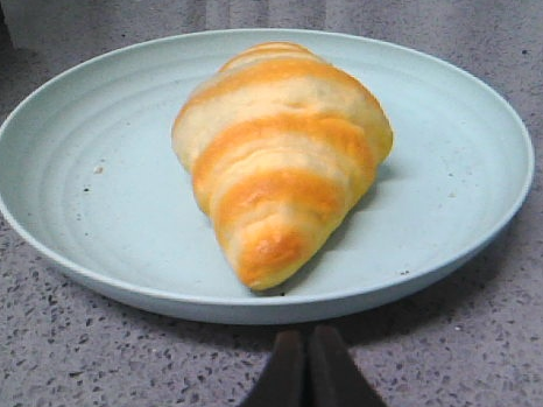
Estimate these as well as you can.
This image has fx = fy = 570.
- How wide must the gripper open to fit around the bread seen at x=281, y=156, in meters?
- 0.078m
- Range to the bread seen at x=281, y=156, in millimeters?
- 193mm
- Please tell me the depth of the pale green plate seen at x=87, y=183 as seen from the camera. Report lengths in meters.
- 0.237m
